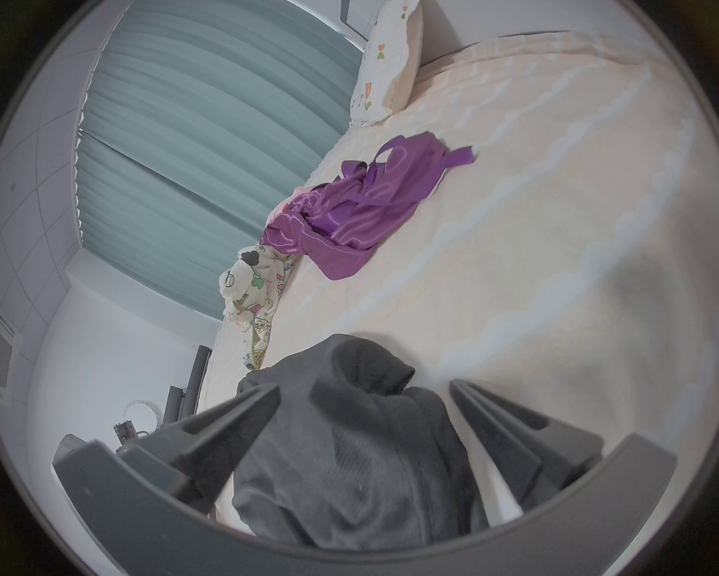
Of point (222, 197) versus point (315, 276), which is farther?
point (222, 197)

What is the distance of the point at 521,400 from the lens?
61mm

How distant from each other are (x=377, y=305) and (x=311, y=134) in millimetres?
1468

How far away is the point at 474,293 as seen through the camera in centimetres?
10.1

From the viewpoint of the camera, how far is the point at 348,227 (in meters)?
0.196

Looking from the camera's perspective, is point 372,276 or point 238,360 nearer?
point 372,276

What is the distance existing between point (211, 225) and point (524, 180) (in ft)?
6.760

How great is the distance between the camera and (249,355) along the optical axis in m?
0.298

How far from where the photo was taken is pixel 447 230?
5.30 inches

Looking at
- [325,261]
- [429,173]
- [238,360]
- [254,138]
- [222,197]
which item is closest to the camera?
[429,173]

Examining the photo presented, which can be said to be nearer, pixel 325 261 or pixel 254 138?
pixel 325 261

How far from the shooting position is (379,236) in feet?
0.613

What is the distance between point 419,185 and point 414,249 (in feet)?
0.225

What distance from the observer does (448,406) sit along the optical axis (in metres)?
0.082

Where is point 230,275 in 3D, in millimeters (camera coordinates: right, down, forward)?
(-226, -23, 304)

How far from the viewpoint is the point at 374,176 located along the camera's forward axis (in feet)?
0.707

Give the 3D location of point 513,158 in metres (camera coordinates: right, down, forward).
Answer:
(0.121, -0.101, 0.108)

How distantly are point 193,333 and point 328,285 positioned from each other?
2.965 meters

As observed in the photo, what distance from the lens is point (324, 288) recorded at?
247 mm

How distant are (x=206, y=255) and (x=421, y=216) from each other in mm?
2265

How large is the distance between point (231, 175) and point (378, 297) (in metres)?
1.687

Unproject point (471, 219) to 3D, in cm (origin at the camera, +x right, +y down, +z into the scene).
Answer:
(7.9, -4.8, 12.1)

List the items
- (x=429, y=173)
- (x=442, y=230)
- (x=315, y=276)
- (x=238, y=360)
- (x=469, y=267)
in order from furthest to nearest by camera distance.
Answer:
(x=238, y=360) → (x=315, y=276) → (x=429, y=173) → (x=442, y=230) → (x=469, y=267)
